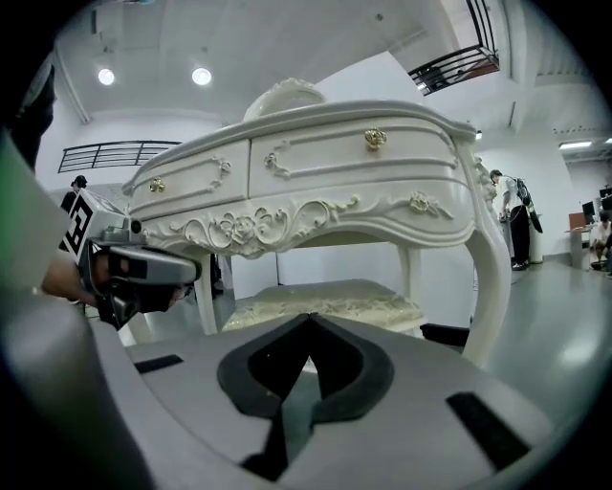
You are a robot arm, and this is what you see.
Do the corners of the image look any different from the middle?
Yes, the corners are dark because of the wide, rounded fisheye view.
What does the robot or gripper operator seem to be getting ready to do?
Possibly open a drawer
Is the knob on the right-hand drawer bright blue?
No, that knob is gold-coloured.
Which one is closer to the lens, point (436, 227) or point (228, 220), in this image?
point (436, 227)
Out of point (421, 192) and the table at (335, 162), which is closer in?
point (421, 192)
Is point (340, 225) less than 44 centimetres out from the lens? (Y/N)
Y
